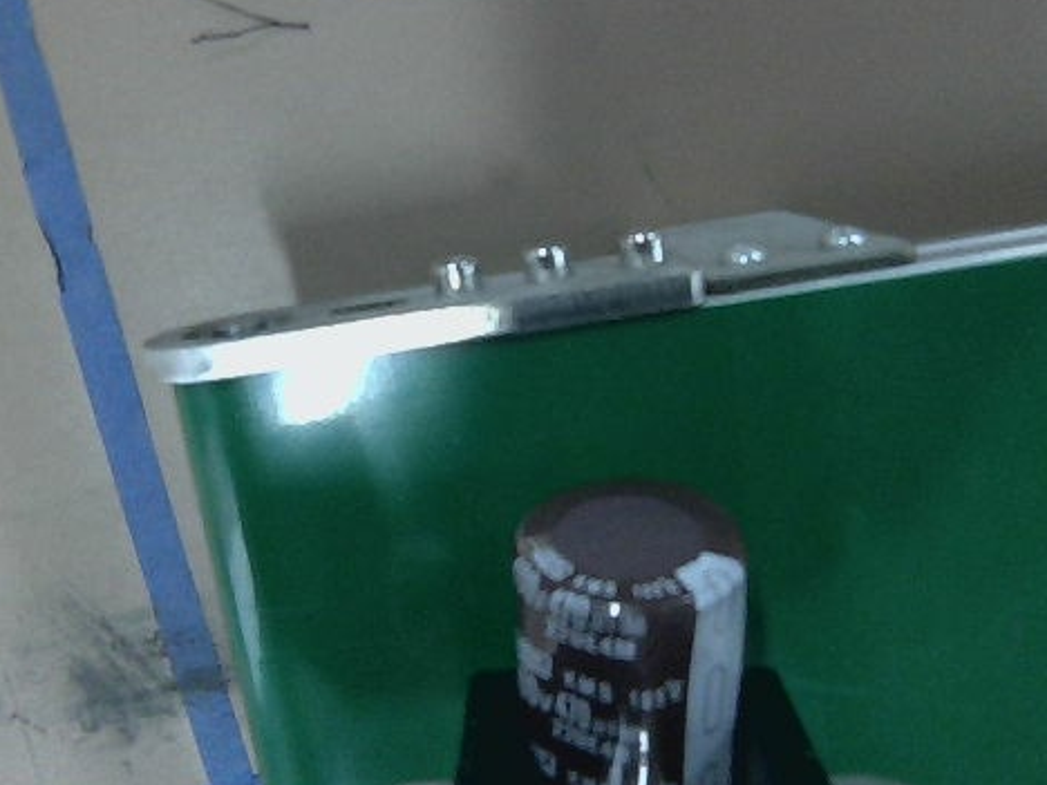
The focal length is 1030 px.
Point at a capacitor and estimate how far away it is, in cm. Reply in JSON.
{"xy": [632, 589], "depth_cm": 12.8}
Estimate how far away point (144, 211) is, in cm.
21.3
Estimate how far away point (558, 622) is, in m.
0.131
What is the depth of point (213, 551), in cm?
16.1
